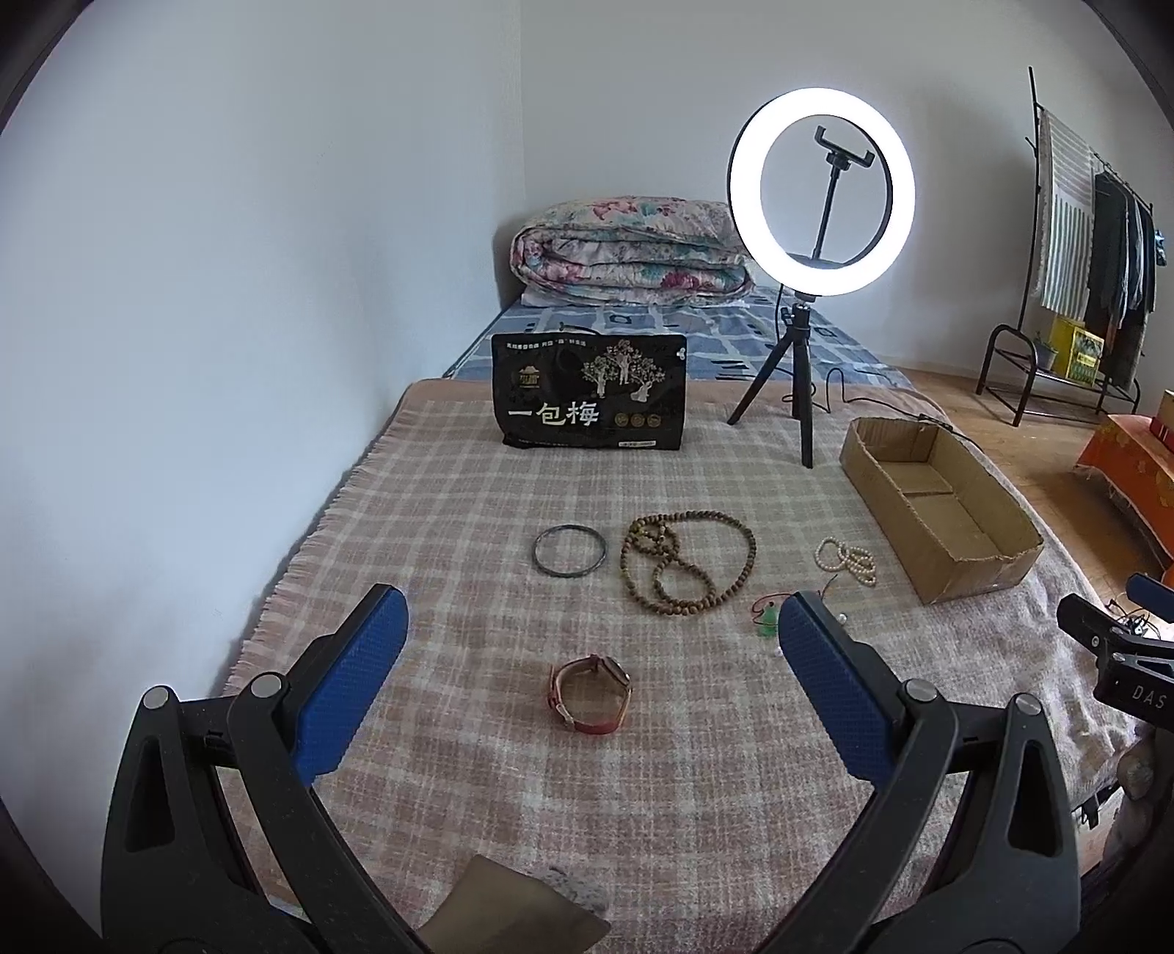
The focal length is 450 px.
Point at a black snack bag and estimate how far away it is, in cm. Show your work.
Position in the image: (590, 390)
Edges: (491, 389), (685, 391)
Span in the image = sqrt((685 - 491)**2 + (391 - 389)**2) = 194 px
Real span ~ 23.5 cm
Distance from the camera = focal length * real span / span in the image = 450 * 23.5 / 194 = 54.5 cm
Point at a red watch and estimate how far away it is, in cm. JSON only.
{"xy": [590, 694], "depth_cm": 29.4}
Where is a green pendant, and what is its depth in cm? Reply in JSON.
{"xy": [767, 616], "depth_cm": 34.0}
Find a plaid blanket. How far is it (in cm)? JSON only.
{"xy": [454, 514], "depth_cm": 46.3}
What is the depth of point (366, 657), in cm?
8.4
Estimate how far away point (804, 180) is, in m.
1.392
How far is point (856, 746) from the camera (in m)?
0.062
